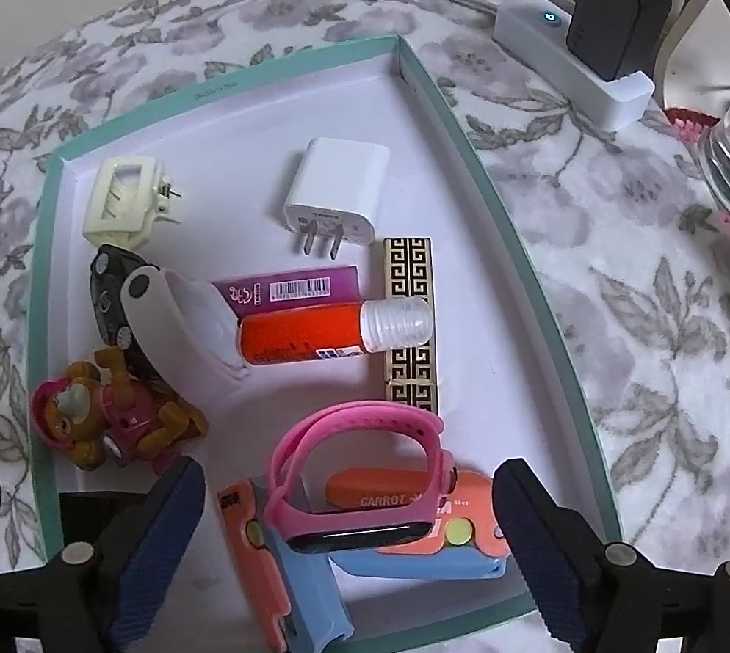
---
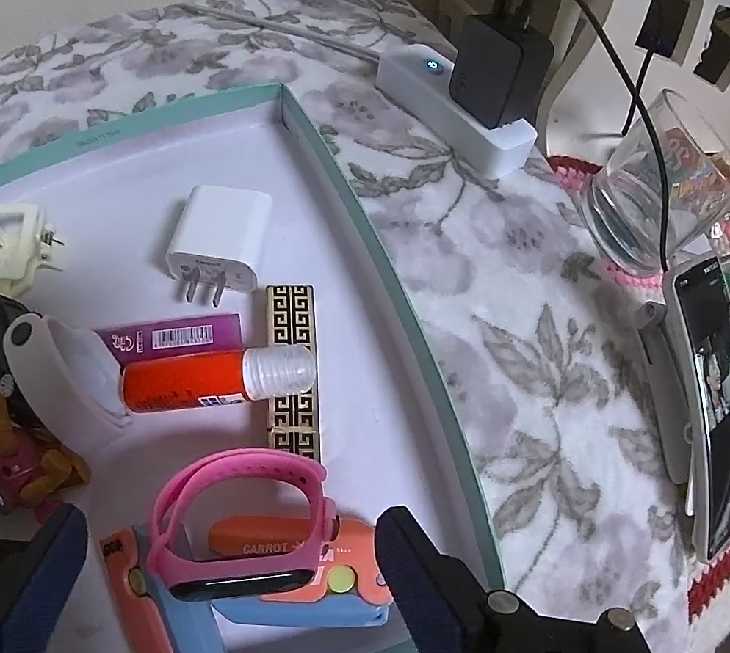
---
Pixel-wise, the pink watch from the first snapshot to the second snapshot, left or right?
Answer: left
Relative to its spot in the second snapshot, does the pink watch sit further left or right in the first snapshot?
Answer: right
